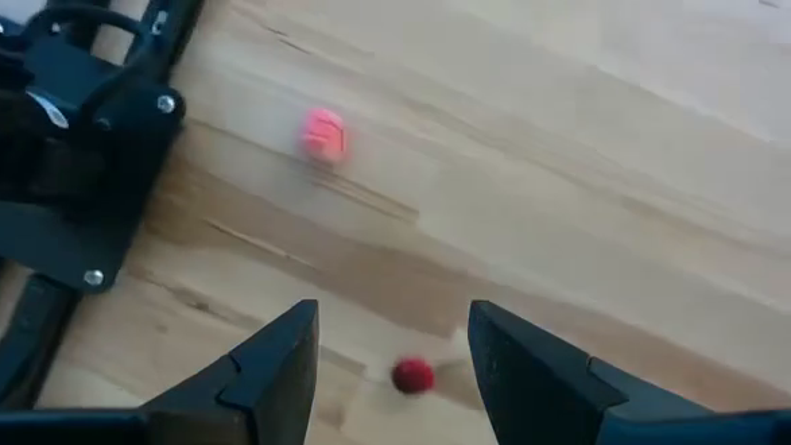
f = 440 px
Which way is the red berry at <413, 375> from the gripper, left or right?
right
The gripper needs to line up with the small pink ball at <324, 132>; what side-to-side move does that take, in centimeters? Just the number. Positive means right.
-3.5
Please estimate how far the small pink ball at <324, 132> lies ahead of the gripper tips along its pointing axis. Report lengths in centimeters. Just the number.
18.7
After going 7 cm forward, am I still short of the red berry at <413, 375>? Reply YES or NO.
YES
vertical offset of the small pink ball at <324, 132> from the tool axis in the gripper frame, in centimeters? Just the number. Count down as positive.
-2.8
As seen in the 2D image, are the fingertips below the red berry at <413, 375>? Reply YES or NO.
NO
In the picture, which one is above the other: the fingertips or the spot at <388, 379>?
the fingertips
